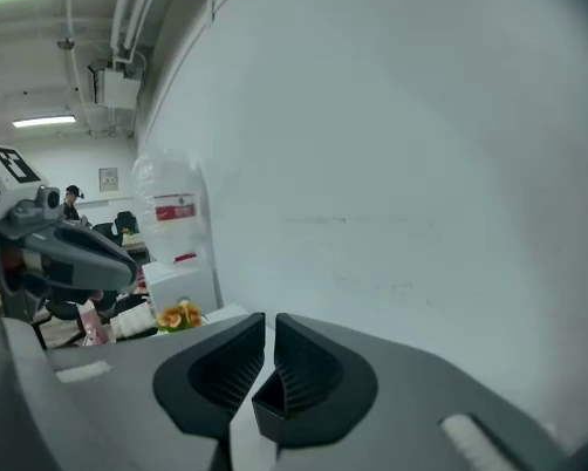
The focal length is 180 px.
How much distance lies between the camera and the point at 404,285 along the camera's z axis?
0.927 feet

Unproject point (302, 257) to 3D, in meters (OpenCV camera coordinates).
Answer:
(0.021, 0.052, 0.421)

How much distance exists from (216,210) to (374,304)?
0.624 metres

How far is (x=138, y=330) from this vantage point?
0.682 metres

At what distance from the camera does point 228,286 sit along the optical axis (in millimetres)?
691

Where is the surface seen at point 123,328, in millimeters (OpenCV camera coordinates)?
(-905, 520, 644)

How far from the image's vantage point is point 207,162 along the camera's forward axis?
0.652 meters

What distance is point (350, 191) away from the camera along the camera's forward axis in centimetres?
32.0

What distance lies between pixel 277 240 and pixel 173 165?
56.4 cm

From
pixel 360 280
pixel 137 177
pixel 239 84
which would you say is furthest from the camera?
pixel 137 177

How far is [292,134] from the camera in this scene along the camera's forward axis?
37.5 cm

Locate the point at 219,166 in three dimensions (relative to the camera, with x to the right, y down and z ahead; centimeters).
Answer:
(-27.5, -25.7, 59.7)

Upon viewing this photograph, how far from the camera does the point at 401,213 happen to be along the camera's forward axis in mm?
271

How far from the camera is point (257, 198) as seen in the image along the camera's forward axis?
19.34 inches

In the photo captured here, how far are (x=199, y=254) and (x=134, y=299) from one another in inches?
30.34

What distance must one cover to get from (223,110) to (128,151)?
4540 millimetres

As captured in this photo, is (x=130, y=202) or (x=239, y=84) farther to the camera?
(x=130, y=202)

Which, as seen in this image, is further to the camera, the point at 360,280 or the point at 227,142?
the point at 227,142

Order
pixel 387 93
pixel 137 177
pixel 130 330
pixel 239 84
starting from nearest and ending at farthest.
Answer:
pixel 387 93
pixel 239 84
pixel 137 177
pixel 130 330

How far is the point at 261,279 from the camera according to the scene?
0.539m

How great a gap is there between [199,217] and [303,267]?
1.812 feet

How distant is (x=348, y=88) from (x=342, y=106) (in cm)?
3.7

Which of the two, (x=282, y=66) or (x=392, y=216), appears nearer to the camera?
(x=392, y=216)
